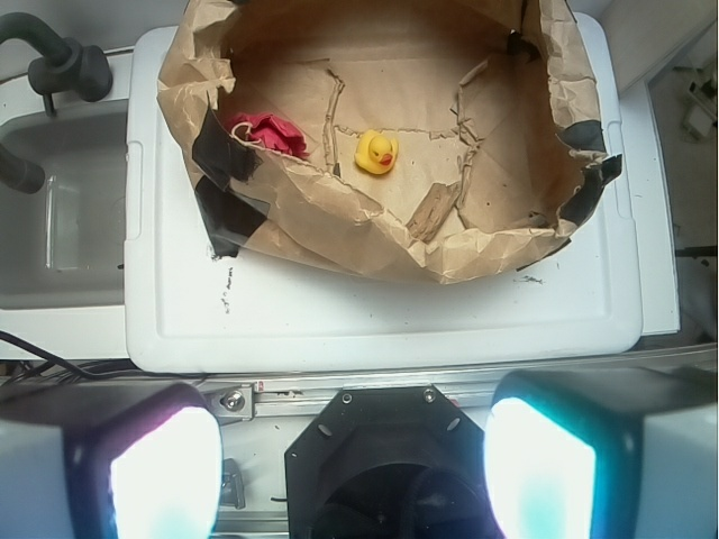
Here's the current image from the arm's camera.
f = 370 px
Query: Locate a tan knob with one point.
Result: I don't see any tan knob in this image.
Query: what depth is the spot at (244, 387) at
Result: 28.0 cm from the camera.
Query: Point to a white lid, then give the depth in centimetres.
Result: (371, 320), 28.6 cm
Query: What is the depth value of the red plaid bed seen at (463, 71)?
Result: This image doesn't seem to have a red plaid bed in it.
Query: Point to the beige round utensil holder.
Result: I can't spot any beige round utensil holder.
